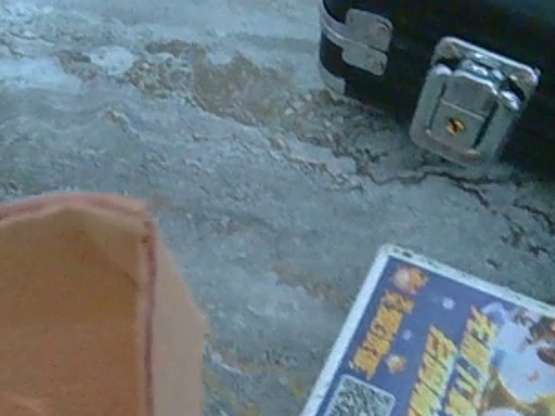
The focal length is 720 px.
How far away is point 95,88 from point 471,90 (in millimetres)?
129

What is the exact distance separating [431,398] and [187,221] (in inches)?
3.64

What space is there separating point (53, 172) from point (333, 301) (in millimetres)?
103

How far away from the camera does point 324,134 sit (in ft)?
0.81

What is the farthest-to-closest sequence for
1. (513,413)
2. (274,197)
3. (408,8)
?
(274,197) > (408,8) > (513,413)

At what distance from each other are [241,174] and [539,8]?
0.315 feet

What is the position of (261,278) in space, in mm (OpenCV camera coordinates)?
(-5, 22, 219)

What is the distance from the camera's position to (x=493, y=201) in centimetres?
23.4

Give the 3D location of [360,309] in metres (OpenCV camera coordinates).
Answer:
(0.022, 0.027, 0.195)

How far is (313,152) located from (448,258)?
5.5 centimetres

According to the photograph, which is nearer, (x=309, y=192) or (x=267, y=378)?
(x=267, y=378)

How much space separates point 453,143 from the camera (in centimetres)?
21.8

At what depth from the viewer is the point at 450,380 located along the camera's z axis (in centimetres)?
18.5

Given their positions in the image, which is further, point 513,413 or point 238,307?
point 238,307

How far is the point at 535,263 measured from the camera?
0.22m

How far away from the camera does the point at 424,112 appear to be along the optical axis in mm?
218

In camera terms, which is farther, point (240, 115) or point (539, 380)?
point (240, 115)

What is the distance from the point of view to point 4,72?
0.854ft

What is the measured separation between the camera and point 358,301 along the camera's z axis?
19.6cm

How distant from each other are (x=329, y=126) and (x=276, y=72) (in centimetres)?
3.0

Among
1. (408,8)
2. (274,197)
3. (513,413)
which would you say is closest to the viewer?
(513,413)

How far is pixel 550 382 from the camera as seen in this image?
185mm

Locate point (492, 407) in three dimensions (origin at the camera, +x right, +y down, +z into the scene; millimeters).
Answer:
(52, 50, 181)
